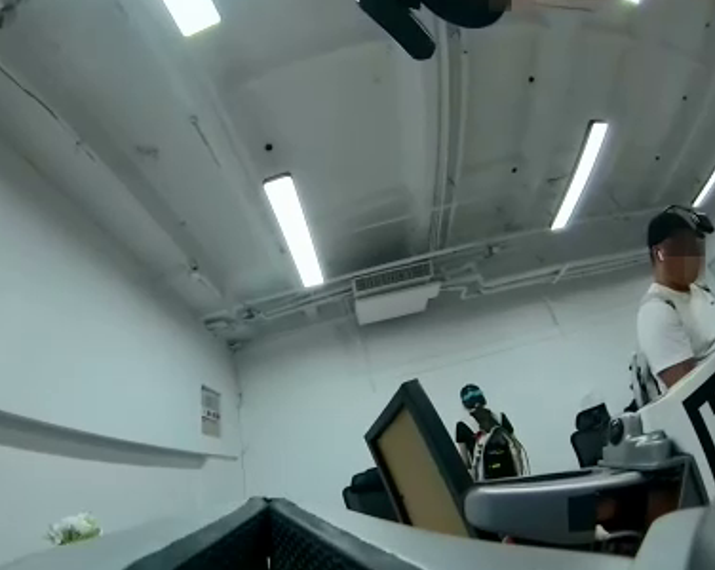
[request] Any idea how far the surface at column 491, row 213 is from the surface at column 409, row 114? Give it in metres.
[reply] 1.89m
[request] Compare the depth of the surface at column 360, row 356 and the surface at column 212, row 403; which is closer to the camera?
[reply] the surface at column 212, row 403
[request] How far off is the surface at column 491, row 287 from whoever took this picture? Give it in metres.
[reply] 3.45m
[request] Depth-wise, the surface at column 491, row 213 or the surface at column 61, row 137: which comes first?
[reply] the surface at column 61, row 137
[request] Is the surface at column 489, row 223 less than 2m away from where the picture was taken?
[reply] nope
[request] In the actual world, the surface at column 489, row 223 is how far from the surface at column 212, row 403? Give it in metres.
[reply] 4.01m
